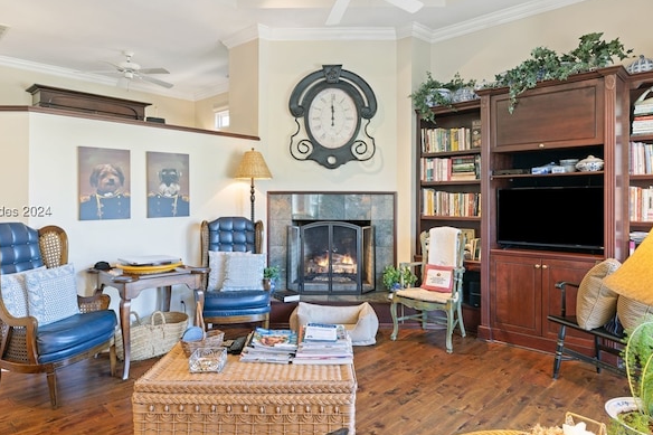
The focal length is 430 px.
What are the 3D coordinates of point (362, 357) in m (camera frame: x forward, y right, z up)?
(3.64, 0.30, -1.17)

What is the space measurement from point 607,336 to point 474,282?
1544mm

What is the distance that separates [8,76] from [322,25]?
437 centimetres

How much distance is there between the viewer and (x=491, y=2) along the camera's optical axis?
424cm

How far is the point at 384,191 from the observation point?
484 centimetres

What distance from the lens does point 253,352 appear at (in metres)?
2.26

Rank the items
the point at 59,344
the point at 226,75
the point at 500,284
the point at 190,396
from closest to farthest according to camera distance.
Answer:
the point at 190,396 < the point at 59,344 < the point at 500,284 < the point at 226,75

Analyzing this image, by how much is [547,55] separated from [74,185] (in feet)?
13.4

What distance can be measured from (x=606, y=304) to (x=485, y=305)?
123 centimetres

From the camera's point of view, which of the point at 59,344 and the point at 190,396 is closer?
the point at 190,396

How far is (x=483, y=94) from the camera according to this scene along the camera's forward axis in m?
4.07

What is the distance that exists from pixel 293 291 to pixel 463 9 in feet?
11.1

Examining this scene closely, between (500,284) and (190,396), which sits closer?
(190,396)

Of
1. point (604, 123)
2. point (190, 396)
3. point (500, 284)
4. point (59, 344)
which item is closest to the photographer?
point (190, 396)

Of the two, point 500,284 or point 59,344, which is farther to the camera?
point 500,284

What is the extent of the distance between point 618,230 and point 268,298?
299 cm

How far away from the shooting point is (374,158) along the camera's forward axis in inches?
191

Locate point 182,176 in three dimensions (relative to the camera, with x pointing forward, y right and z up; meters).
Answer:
(4.27, -1.42, 0.41)

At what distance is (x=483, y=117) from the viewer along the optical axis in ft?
13.4

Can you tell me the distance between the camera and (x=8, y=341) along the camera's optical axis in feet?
9.14

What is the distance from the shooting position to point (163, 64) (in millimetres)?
6275

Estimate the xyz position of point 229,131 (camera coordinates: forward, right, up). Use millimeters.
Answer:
(5116, -1146, 1019)

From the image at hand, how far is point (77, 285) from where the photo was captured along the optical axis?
3.63 metres
